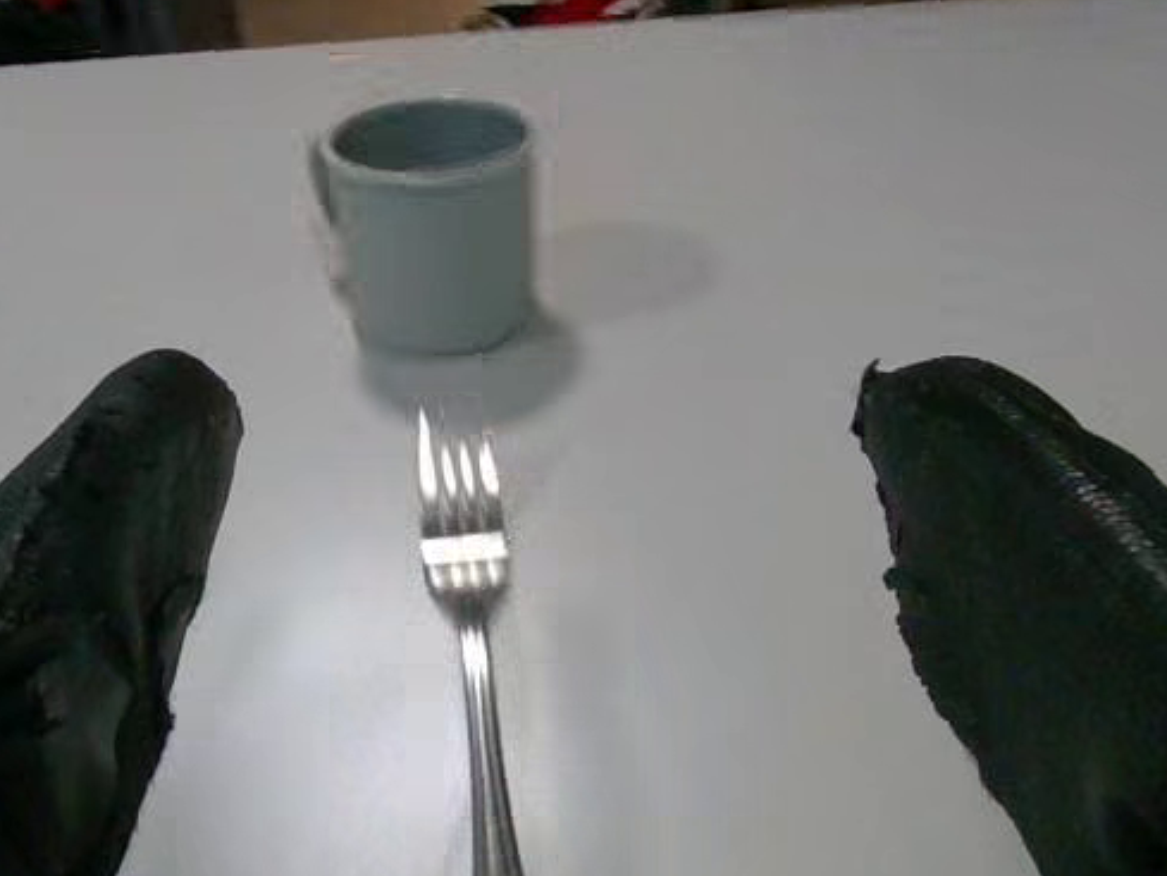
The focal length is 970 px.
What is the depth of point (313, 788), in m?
0.228
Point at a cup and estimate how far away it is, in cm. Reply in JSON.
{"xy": [421, 182], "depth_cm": 32.8}
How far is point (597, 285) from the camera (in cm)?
41.3
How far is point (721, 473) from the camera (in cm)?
31.1
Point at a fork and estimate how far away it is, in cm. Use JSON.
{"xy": [464, 547], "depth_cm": 28.6}
